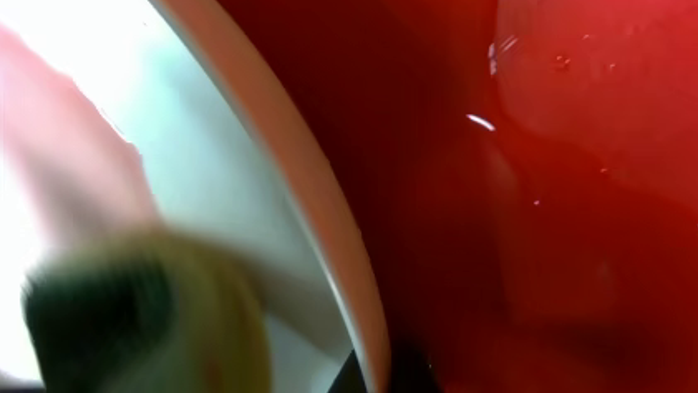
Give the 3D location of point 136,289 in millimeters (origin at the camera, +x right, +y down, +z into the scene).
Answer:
(-39, 17, 103)

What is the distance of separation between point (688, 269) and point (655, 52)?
0.090 ft

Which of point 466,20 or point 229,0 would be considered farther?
point 229,0

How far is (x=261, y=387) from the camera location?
0.359 feet

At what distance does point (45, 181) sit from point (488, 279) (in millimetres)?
105

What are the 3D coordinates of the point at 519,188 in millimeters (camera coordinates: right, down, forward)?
(24, -1, 73)

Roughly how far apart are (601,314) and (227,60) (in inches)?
2.72

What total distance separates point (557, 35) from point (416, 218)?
0.035 metres

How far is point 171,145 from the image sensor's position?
4.10 inches

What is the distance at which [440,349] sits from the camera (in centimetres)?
9.2

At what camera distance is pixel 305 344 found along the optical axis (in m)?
0.105

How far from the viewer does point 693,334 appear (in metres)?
0.067

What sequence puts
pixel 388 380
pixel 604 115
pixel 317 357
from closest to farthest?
1. pixel 604 115
2. pixel 388 380
3. pixel 317 357

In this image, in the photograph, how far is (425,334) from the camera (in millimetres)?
93

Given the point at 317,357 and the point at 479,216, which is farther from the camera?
the point at 317,357

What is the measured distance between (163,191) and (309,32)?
0.159 ft

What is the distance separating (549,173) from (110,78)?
0.275ft

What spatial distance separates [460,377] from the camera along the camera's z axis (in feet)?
0.302

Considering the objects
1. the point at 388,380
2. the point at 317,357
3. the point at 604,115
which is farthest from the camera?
the point at 317,357

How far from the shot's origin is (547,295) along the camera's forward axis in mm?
77

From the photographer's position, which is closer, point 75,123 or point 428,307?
point 428,307

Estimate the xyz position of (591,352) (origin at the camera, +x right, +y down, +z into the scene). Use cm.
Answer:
(3.5, 2.3, 7.6)

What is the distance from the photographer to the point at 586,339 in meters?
0.076
